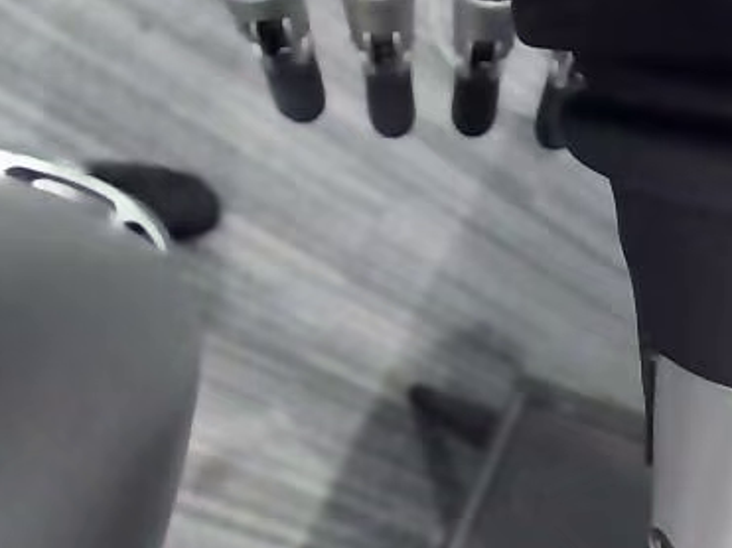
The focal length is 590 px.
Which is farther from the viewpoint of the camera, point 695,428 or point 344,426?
point 344,426

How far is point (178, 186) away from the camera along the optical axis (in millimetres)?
592

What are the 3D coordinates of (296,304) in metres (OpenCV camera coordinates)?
(-0.069, 0.032, 0.631)

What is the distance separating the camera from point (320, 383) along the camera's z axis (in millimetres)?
640

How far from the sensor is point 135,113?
0.58 metres

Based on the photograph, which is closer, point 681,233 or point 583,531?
point 681,233

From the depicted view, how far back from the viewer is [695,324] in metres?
0.07

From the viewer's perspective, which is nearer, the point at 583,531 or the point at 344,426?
the point at 583,531

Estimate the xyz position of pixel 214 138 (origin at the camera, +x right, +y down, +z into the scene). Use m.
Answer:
(-0.147, -0.134, 0.604)

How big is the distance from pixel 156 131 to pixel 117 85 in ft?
0.17

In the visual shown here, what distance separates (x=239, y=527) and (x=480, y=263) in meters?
0.38

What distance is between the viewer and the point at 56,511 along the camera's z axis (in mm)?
143

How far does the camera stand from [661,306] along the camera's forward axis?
0.08 m

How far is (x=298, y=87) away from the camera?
0.17 meters

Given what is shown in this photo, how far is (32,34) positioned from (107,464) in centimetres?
52.5

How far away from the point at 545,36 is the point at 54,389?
0.14 meters

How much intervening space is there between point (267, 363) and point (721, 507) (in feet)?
1.83

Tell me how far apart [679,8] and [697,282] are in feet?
0.12

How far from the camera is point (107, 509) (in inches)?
6.25

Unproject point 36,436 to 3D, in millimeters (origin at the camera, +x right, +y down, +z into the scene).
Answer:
(-73, 36, 145)

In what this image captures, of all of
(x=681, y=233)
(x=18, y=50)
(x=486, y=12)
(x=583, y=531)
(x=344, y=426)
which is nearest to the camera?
(x=681, y=233)

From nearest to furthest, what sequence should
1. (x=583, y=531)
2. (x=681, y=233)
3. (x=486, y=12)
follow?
(x=681, y=233)
(x=486, y=12)
(x=583, y=531)

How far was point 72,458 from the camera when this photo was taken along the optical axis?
0.496 ft
